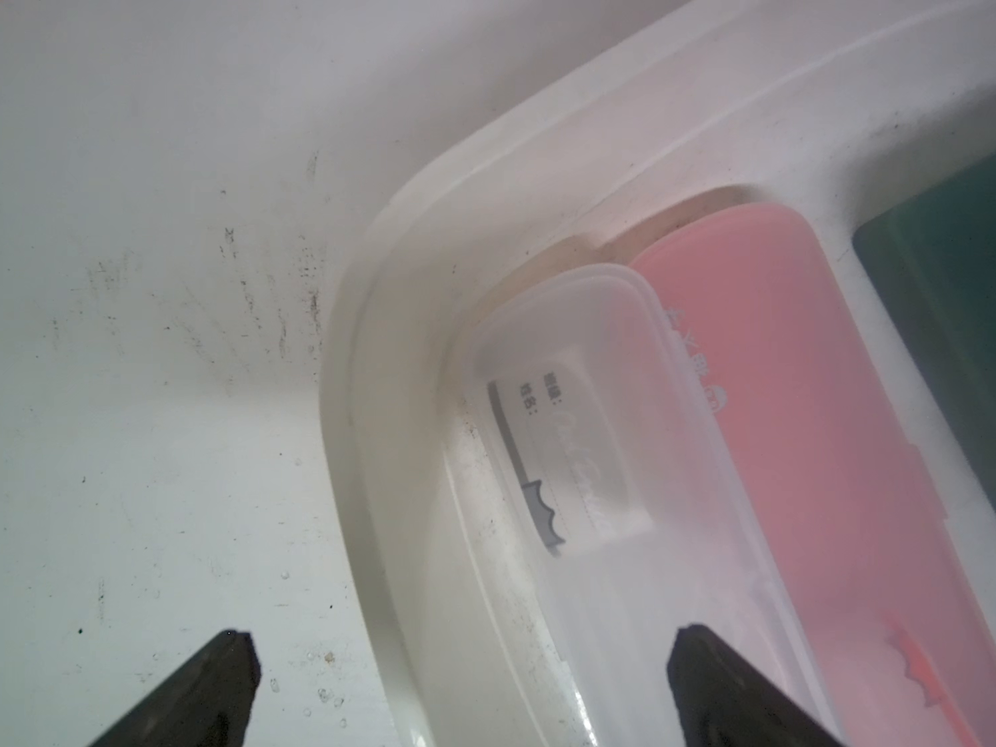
In the photo, the pink case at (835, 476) is found to the right of the gripper.
To be level with the pink case, the gripper must still advance 66mm.
